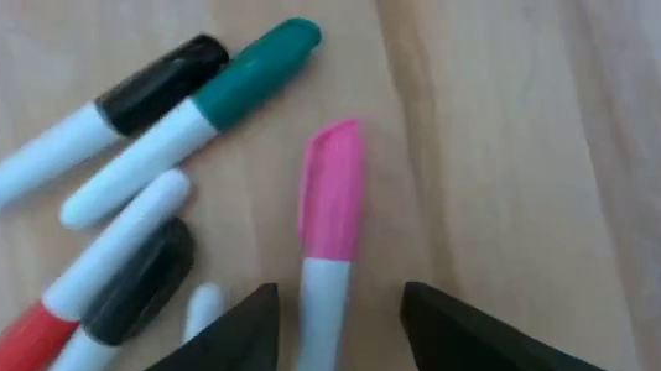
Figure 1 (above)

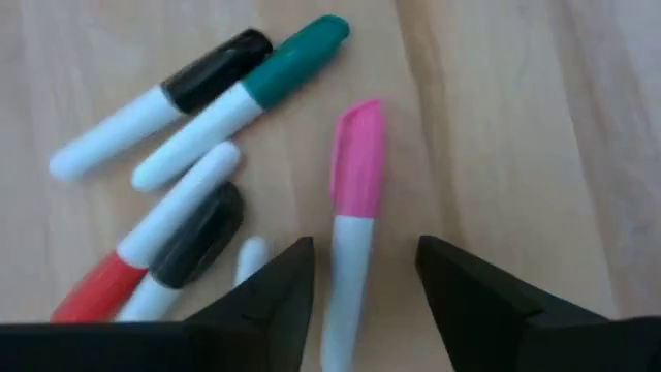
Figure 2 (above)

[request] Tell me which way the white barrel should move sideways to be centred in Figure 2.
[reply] Right
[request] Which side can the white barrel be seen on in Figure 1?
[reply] Left
